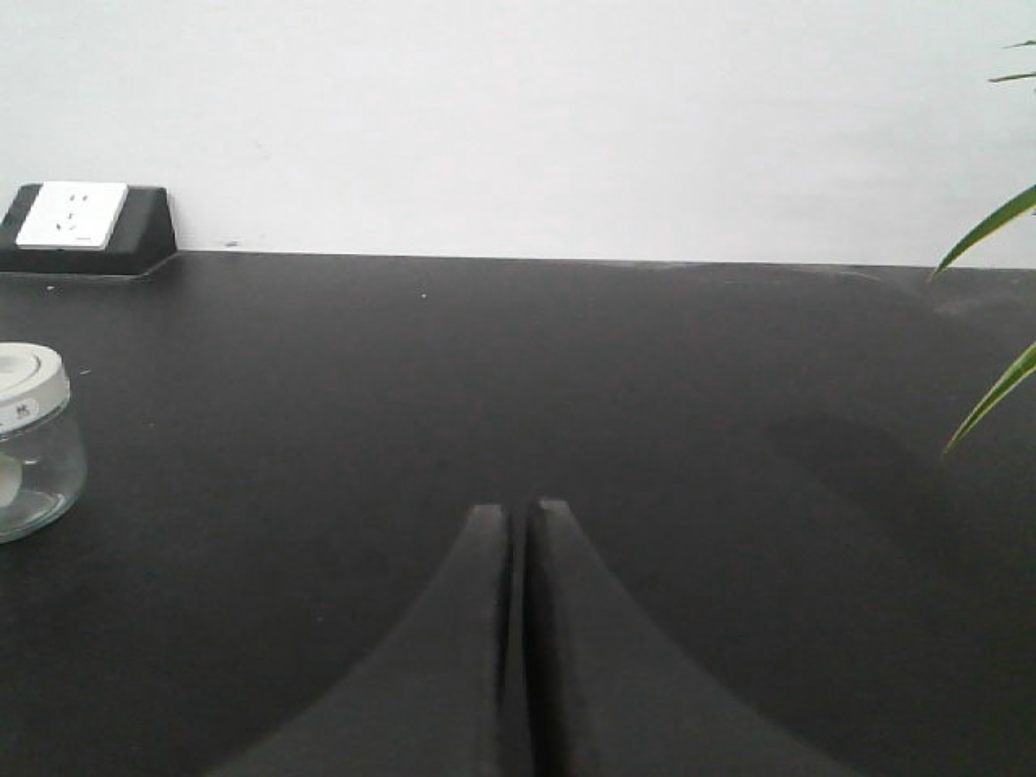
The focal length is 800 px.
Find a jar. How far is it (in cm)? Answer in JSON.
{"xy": [41, 445], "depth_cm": 39.8}
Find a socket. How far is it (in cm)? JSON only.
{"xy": [73, 214], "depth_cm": 81.1}
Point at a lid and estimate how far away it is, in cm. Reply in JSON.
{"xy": [34, 381], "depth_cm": 39.3}
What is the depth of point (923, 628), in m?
0.371
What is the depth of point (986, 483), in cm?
48.6
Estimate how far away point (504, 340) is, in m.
0.667
